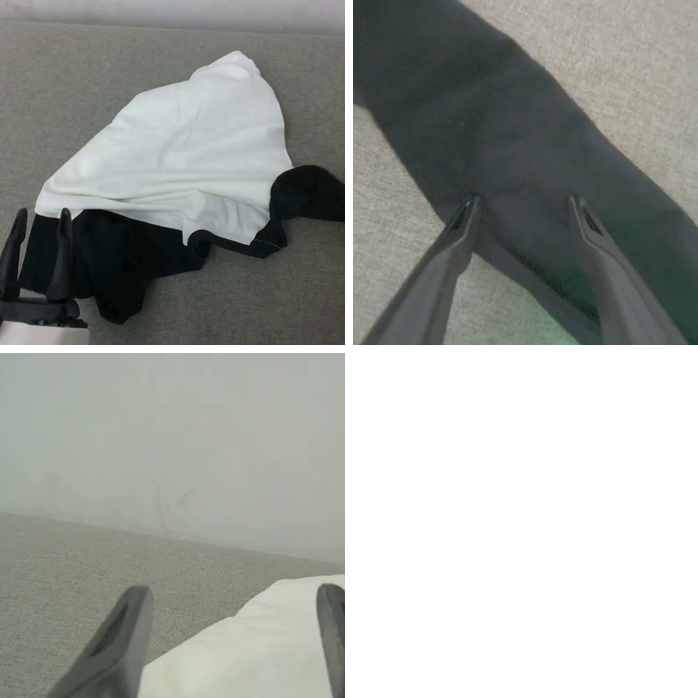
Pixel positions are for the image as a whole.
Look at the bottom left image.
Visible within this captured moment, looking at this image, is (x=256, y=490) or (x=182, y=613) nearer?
(x=182, y=613)

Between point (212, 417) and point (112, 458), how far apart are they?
0.464 feet

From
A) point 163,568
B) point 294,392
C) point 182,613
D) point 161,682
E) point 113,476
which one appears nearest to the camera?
point 161,682

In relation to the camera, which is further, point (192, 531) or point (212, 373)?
point (192, 531)

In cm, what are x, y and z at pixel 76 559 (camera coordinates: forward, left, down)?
(38.9, 8.2, 3.0)

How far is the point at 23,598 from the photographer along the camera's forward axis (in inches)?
12.97

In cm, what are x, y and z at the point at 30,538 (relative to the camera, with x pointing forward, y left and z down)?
(42.5, 13.1, 1.3)

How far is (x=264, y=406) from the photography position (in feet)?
1.628

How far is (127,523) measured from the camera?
1.996 ft

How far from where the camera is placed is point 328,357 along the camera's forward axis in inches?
17.95

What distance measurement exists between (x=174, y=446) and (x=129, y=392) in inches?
3.22

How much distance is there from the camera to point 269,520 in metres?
0.567

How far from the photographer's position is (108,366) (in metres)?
0.511

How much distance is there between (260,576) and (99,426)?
294 millimetres

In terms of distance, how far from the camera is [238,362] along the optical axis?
1.571ft

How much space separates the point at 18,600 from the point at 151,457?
281mm

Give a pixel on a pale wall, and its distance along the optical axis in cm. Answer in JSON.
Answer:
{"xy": [218, 368], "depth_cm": 48.6}

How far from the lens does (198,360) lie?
0.487 metres
